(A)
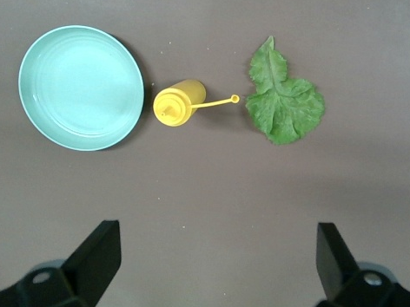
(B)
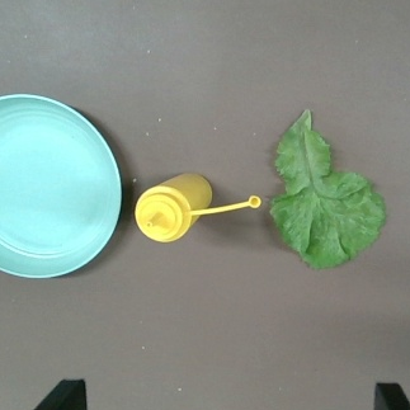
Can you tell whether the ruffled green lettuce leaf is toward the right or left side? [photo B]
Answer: Right
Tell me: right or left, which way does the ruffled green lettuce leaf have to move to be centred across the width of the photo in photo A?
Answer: Left
